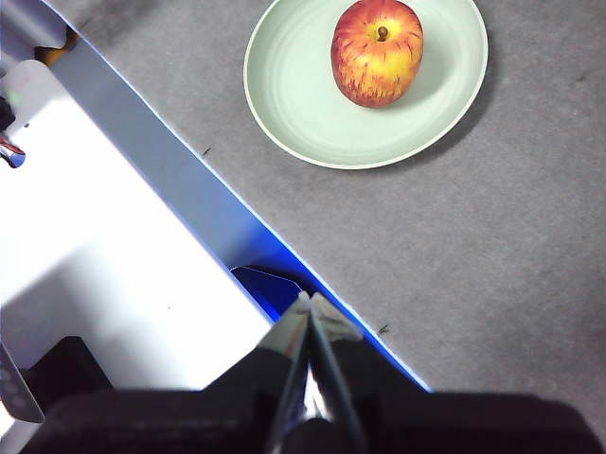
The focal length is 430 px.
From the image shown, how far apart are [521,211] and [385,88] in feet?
0.445

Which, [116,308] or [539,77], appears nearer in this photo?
[539,77]

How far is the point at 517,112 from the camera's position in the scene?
339mm

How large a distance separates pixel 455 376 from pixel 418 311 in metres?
0.050

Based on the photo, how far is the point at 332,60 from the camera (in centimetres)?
32.7

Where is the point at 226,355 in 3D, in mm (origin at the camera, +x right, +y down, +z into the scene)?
(-67, 105, 344)

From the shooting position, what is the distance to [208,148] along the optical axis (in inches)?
15.22

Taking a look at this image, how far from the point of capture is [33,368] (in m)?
0.380

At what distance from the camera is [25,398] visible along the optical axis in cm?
32.3

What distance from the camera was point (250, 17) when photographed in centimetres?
41.7

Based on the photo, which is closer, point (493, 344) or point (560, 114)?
point (493, 344)

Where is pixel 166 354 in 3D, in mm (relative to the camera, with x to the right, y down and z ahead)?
(-121, 108, 358)

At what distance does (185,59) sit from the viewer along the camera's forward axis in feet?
1.373

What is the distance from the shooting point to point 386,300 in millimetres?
322

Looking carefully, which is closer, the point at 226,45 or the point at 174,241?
the point at 174,241

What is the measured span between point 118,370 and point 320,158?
24.7 centimetres

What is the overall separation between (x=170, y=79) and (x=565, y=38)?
0.348 meters

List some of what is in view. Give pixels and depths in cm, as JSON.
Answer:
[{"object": "table", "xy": [492, 247], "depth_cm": 31.6}]
